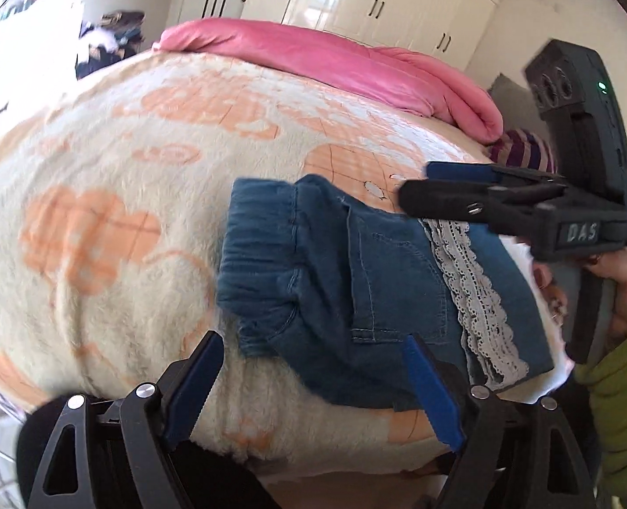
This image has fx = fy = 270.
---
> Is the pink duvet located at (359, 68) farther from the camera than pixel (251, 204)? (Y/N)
Y
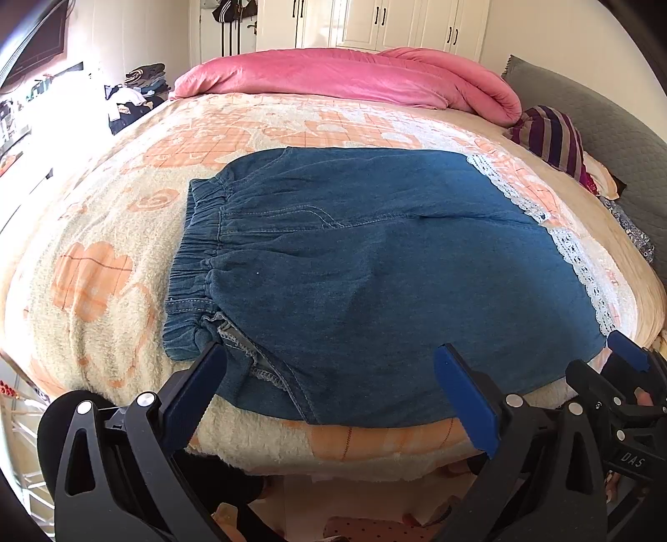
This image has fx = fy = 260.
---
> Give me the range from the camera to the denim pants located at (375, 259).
Judging by eye, the denim pants located at (375, 259) are 7.9 inches from the camera.
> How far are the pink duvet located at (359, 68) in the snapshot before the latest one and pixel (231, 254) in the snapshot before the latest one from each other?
The Euclidean distance from the pink duvet located at (359, 68) in the snapshot before the latest one to pixel (231, 254) in the snapshot before the latest one measures 35.7 inches.
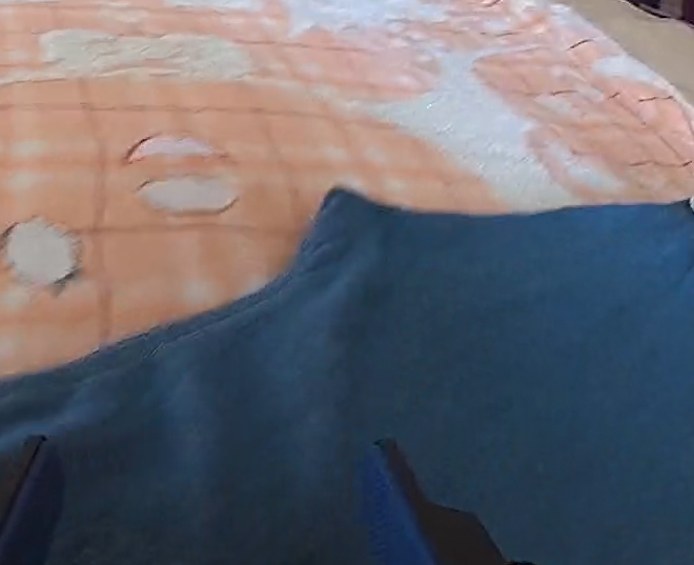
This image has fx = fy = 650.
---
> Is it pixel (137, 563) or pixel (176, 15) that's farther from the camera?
Of pixel (137, 563) and pixel (176, 15), the more remote from the camera is pixel (176, 15).
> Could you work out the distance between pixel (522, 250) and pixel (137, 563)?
The 3D distance between pixel (522, 250) and pixel (137, 563) comes to 7.2 inches.
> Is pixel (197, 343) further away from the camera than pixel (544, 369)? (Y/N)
N
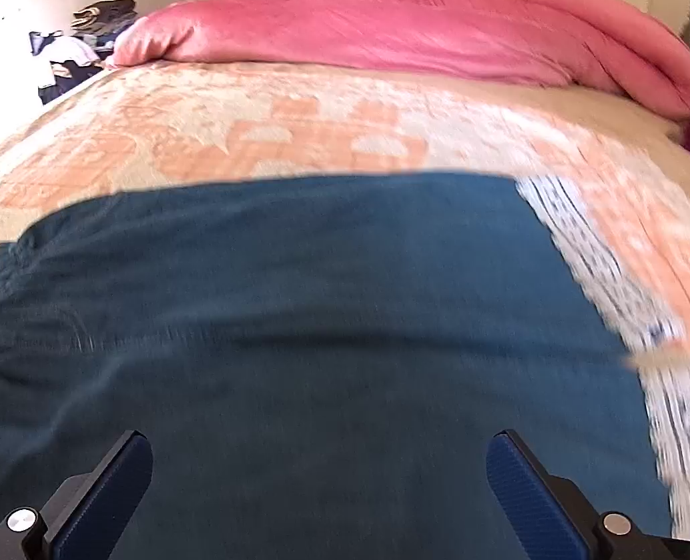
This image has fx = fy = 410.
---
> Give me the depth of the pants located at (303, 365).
Relative to the camera, the pants located at (303, 365) sit at a depth of 7.8 inches.
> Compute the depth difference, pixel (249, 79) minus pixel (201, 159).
From the viewpoint, pixel (249, 79) is farther than pixel (201, 159) by approximately 9.3 inches.
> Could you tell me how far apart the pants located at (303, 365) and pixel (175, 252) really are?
The straight-line distance between the pants located at (303, 365) and pixel (175, 252) is 5.0 inches.
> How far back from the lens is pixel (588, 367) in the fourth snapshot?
From where the picture was taken, pixel (588, 367) in the fourth snapshot is about 7.9 inches away.
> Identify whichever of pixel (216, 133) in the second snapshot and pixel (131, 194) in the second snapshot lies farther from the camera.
From the camera's viewpoint, the farther of pixel (216, 133) in the second snapshot and pixel (131, 194) in the second snapshot is pixel (216, 133) in the second snapshot.
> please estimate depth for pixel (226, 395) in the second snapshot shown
Along the camera's viewing axis, pixel (226, 395) in the second snapshot shown is 5.2 inches out.
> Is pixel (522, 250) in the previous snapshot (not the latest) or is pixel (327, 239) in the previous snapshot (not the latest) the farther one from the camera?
Of the two, pixel (522, 250) in the previous snapshot (not the latest) and pixel (327, 239) in the previous snapshot (not the latest), the farther is pixel (522, 250) in the previous snapshot (not the latest).
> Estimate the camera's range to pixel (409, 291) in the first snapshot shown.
The distance between the lens and pixel (409, 291) in the first snapshot shown is 7.6 inches.
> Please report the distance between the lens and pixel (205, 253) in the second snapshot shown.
Pixel (205, 253) in the second snapshot shown appears at a camera distance of 6.9 inches.
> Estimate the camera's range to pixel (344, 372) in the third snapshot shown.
The range from the camera to pixel (344, 372) in the third snapshot shown is 6.9 inches.
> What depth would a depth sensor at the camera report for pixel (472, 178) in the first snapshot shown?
The estimated depth of pixel (472, 178) in the first snapshot shown from the camera is 6.9 inches.
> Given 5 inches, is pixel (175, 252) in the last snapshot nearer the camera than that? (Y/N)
N
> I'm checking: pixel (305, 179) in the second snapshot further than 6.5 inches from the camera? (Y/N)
Y
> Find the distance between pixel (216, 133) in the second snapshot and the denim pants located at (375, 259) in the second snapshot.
Pixel (216, 133) in the second snapshot and the denim pants located at (375, 259) in the second snapshot sit about 16.1 inches from each other.
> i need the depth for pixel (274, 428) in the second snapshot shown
The camera is separated from pixel (274, 428) in the second snapshot shown by 5.5 inches.
